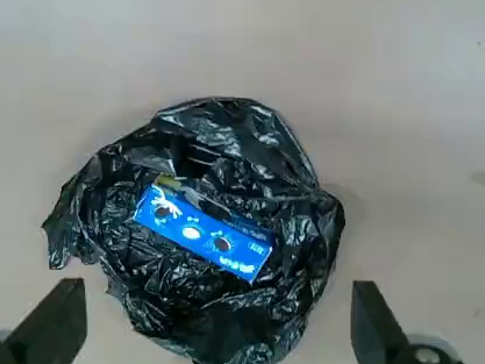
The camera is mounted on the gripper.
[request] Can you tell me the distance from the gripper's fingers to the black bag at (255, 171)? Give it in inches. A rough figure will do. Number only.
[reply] 14
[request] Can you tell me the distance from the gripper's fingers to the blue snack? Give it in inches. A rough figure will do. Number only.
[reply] 17
